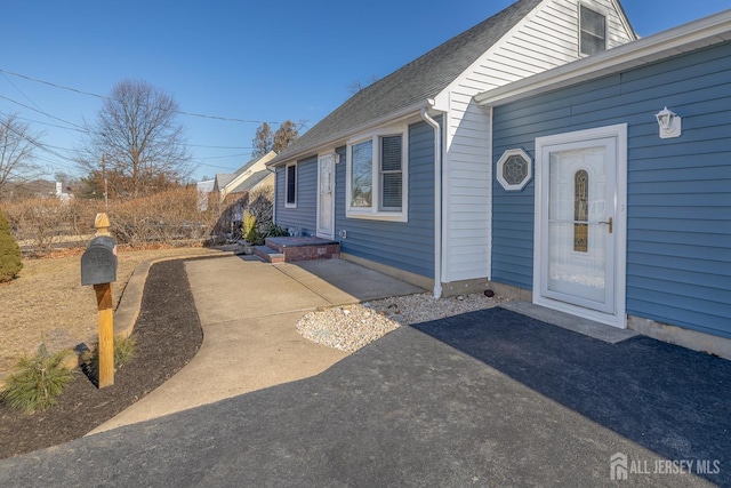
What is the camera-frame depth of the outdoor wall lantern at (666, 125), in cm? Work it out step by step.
Opposite edges: (666, 106), (666, 138)
Real span parallel to the image plane ≈ 31.7 cm
Apparent span = 138 - 106 = 32 px
Focal length ≈ 370 px
Depth = focal length × real span / apparent span = 370 × 31.7 / 32 = 366.5 cm
